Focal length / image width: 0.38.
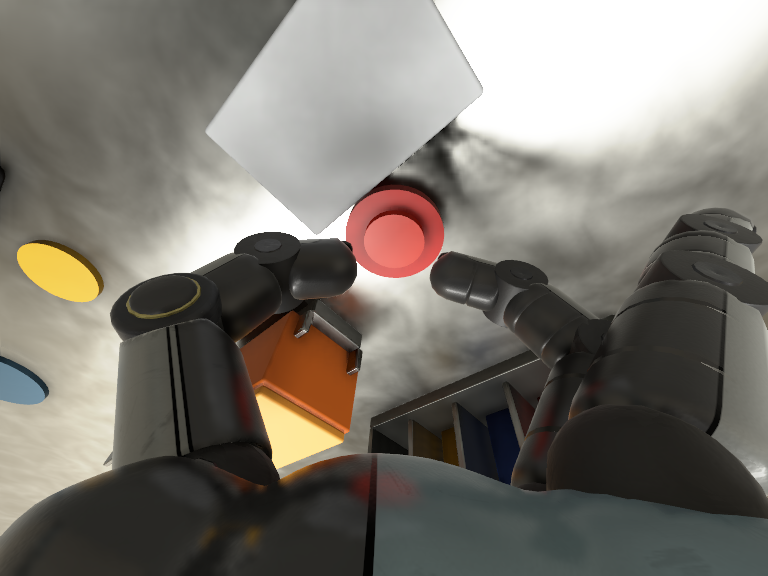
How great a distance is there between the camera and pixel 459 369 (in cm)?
27.7

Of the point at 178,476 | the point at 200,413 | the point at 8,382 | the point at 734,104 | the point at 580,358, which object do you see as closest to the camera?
the point at 178,476

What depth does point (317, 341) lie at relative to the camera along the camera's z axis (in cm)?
22.5

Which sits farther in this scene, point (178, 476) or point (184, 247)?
point (184, 247)

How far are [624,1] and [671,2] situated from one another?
1.9cm

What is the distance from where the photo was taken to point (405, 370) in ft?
0.924

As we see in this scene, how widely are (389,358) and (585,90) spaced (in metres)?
0.218

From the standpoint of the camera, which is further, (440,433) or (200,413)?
(440,433)

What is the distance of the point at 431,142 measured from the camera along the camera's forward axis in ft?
0.543

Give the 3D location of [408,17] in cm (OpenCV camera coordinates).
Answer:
(1.0, -11.3, 13.2)

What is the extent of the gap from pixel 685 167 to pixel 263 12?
221 millimetres

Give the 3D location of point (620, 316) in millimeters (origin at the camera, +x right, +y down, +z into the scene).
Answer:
(56, 7, 74)

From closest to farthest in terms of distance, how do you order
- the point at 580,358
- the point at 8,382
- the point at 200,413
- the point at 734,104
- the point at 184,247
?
the point at 200,413, the point at 580,358, the point at 734,104, the point at 184,247, the point at 8,382

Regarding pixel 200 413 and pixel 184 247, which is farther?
pixel 184 247

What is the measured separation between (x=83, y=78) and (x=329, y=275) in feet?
0.537

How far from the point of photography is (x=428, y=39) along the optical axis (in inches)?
5.35

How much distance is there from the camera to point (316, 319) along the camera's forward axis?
228mm

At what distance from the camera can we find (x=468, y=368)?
27.5 centimetres

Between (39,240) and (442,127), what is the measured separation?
27.6 cm

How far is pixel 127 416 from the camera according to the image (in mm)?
69

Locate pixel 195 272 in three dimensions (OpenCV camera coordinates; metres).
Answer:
(-0.066, -0.005, 0.111)

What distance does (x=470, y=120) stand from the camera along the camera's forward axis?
0.519ft

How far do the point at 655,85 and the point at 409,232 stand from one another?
5.18 inches
